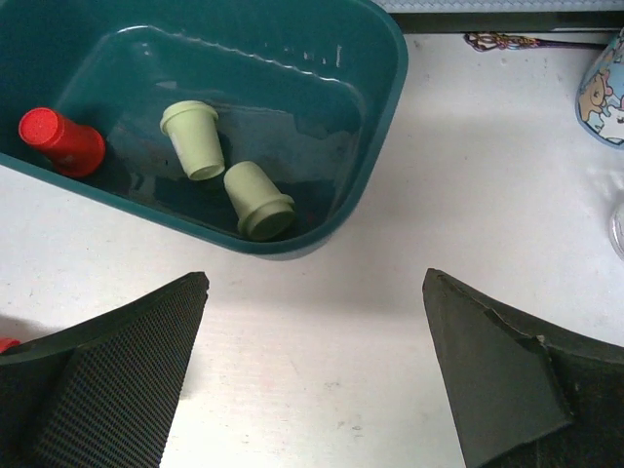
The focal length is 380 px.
How far from the point at (365, 351) is the point at (33, 361)?
A) 180mm
B) 253mm
C) 128mm
D) 356mm

A

The point at (290, 414) is how far from the camera?
A) 85mm
B) 214mm
C) 134mm
D) 53mm

B

From where the camera sits, does the point at (33, 361) lie nearer than the point at (365, 351)?
A) No
B) Yes

B

What's the as-the-crow-flies distance from the point at (214, 38) to the point at (239, 340)?
A) 454mm
B) 216mm
C) 313mm

B

How far does the camera sit from the point at (532, 401)?
A) 75mm
B) 155mm

A

Is the point at (214, 38) in front of the point at (239, 340), as seen from the camera?
A) Yes
B) No

B

How far away does the point at (37, 127) sit from the point where this was shot?
A) 223mm
B) 131mm

A

